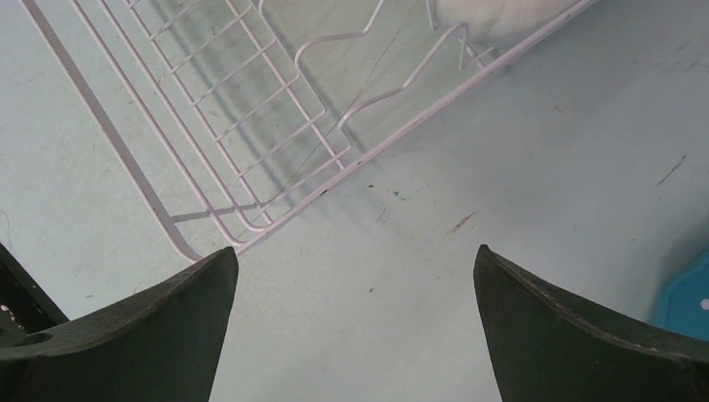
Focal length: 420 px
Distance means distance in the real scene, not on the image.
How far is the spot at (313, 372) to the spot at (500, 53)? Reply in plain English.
roughly 26.0 cm
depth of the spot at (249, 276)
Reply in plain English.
30.8 cm or so.
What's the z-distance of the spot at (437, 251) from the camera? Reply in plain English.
Somewhere near 29.0 cm.
